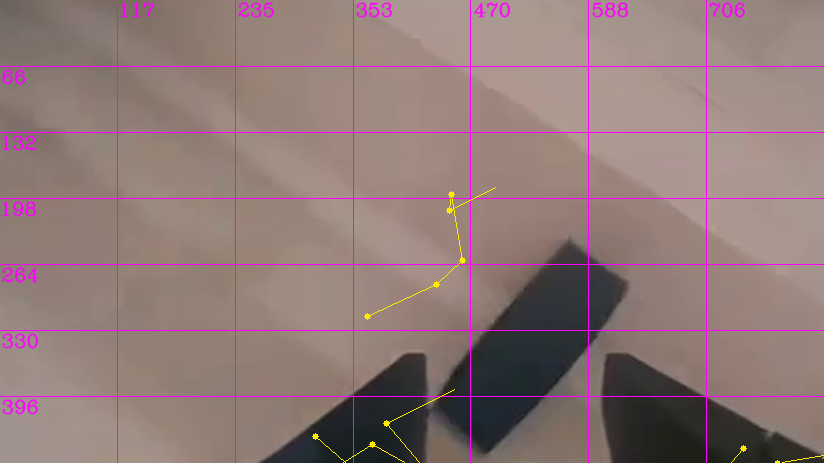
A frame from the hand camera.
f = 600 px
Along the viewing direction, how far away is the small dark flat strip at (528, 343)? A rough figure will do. roughly 16cm
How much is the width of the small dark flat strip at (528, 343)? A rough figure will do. roughly 2cm
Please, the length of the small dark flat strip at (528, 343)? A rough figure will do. roughly 6cm
